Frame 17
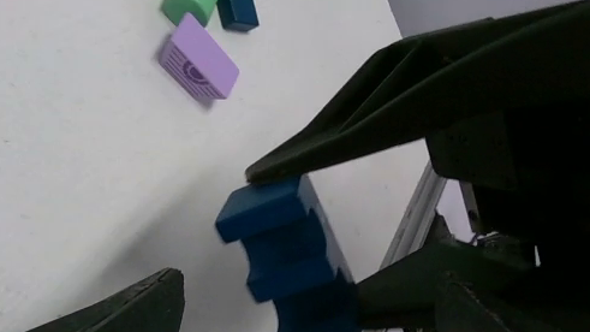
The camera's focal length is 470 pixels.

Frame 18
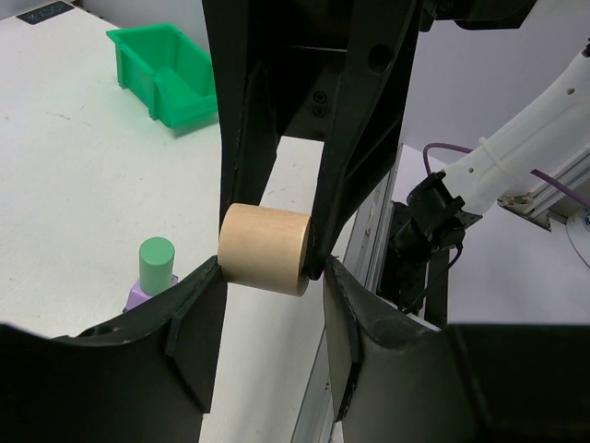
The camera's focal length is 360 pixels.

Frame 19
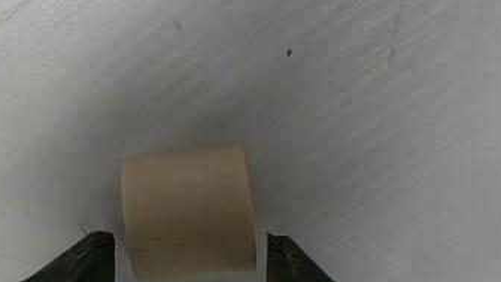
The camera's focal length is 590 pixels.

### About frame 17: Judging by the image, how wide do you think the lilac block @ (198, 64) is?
3.7 centimeters

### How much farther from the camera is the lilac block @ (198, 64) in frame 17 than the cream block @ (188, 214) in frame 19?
17.8 centimeters

